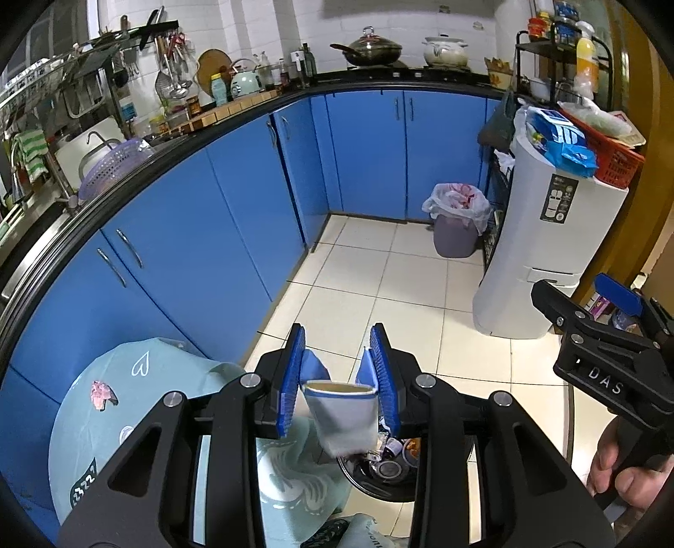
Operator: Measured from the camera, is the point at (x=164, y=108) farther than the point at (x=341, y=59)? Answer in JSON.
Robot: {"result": false}
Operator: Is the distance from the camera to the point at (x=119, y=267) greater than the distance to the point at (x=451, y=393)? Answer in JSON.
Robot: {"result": true}
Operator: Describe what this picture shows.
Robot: A black gripper with blue pads holds a pale, cup-like object above a dark round container in a kitchen with blue cabinets and a tiled floor, while a hand is visible on another black device at the right.
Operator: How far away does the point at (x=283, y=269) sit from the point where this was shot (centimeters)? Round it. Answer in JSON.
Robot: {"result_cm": 115}
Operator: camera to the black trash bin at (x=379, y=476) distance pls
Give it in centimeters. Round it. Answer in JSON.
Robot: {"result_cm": 43}
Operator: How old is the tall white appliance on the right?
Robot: I can't tell its age from the photo.
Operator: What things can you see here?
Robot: I can see blue cabinets, a dark countertop, two pots, hanging utensils, a purple colander, a lined trash bin, a tall white appliance, a red basket, a light blue patterned cloth and a black gripper holding a pale object.
